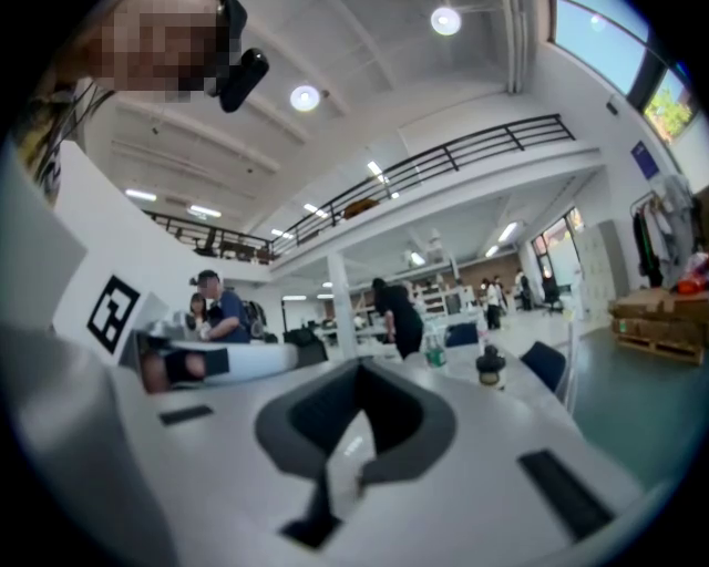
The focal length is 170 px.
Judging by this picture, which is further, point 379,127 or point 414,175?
point 379,127

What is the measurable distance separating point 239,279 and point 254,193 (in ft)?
12.822

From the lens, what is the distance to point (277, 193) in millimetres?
4856

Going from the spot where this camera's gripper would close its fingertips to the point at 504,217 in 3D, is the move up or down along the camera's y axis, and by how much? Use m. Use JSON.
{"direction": "up", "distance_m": 1.326}

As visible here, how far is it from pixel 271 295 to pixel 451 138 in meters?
6.838

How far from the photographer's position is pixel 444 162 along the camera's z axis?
2.310 m

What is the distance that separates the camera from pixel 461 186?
6.680ft

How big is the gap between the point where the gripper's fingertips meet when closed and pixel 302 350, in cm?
148.6

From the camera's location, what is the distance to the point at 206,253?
352.6 centimetres

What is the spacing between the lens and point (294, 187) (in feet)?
14.569

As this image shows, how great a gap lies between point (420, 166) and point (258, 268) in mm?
4644

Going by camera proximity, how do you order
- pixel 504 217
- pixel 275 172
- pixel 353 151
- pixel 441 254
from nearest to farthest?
1. pixel 441 254
2. pixel 504 217
3. pixel 353 151
4. pixel 275 172

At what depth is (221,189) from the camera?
15.780 feet

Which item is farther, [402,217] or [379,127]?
[379,127]

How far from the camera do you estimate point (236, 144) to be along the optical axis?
3461 millimetres

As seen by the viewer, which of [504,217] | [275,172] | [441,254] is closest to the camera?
[441,254]

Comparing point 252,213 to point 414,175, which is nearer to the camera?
point 414,175

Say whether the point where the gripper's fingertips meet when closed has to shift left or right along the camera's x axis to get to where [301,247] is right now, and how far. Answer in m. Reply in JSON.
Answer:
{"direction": "left", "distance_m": 1.277}

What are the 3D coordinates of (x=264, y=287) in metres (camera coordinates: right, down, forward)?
(-3.256, 0.310, 5.297)

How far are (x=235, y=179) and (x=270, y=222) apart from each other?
2333mm

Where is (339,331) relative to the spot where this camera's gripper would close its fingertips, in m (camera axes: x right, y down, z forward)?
(-0.349, 0.936, 2.891)

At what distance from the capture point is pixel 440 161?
2.489m

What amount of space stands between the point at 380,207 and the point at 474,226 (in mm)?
2574

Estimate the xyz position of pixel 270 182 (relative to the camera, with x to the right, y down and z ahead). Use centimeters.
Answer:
(-315.0, -345.2, 509.9)

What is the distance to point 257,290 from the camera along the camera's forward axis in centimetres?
524.6

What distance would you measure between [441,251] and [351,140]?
3.553 m

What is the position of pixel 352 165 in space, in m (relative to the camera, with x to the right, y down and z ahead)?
(-0.196, -3.705, 4.871)
